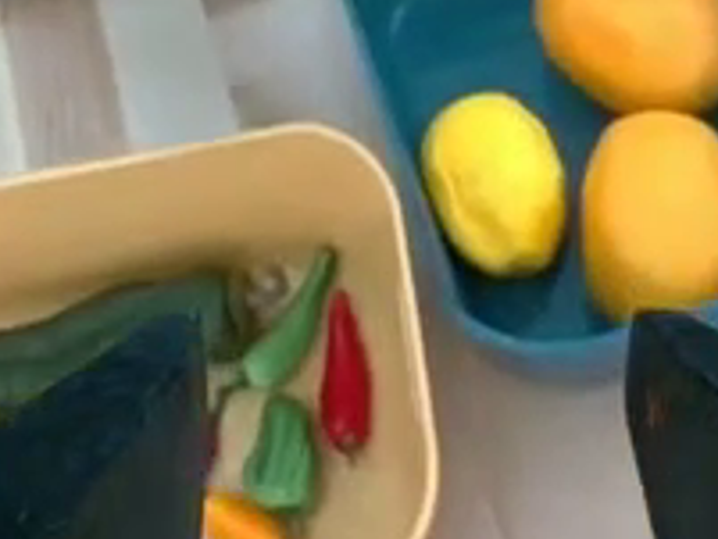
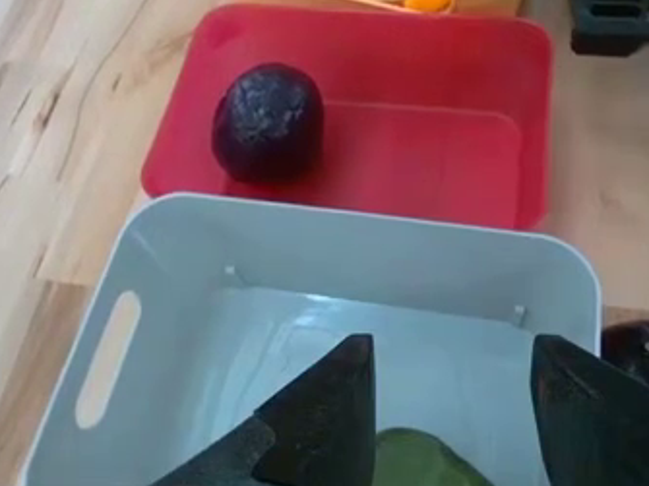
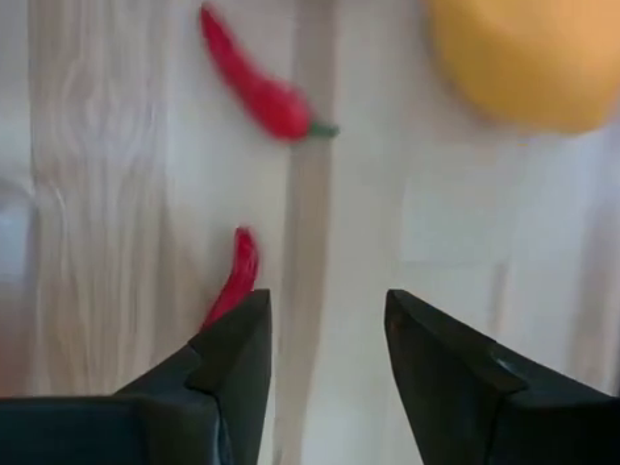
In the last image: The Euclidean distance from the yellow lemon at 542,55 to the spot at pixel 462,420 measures 96 mm.
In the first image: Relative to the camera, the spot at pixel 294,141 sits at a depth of 359 mm.
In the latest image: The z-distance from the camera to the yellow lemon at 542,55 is 114 mm.
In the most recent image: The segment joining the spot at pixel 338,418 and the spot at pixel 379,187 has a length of 92 mm.
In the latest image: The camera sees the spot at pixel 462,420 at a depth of 69 mm.
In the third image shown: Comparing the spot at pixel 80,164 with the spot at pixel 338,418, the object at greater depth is the spot at pixel 338,418.
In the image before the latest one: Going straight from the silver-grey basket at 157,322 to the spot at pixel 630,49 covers 308 mm.
